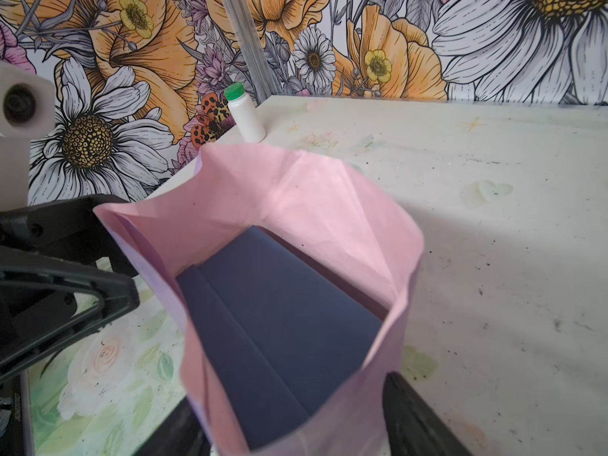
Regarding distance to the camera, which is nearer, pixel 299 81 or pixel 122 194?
pixel 122 194

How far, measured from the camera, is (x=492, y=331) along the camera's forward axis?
0.214 meters

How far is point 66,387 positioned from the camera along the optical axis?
31.0 cm

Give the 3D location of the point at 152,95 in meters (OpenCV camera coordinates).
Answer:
(-0.341, -0.277, 0.586)

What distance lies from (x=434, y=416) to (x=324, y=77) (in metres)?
0.687

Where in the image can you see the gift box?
[282,336]

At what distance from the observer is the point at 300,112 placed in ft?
1.979

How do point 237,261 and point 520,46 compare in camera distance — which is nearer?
point 237,261

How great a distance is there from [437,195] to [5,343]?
382 millimetres

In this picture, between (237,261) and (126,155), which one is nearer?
(237,261)

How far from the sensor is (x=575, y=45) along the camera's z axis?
34.5 cm

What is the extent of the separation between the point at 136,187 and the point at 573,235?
2.480ft

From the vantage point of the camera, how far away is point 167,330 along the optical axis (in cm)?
31.8

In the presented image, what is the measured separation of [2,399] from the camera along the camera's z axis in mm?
309

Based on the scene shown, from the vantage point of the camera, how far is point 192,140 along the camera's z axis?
0.674 meters

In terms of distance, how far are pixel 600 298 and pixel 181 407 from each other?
30.8 cm

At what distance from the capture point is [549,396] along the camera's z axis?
178mm

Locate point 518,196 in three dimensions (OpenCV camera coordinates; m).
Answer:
(0.240, -0.033, 0.291)
